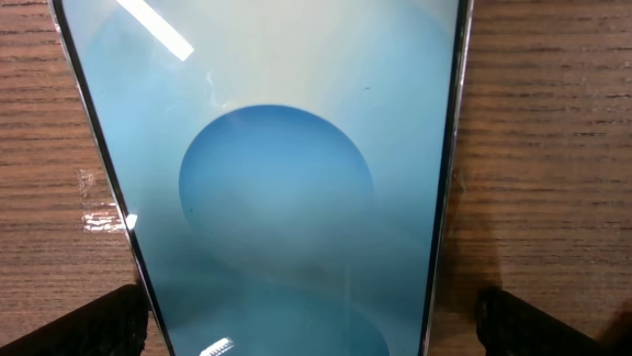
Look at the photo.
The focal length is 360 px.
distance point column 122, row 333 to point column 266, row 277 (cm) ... 4
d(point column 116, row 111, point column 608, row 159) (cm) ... 11
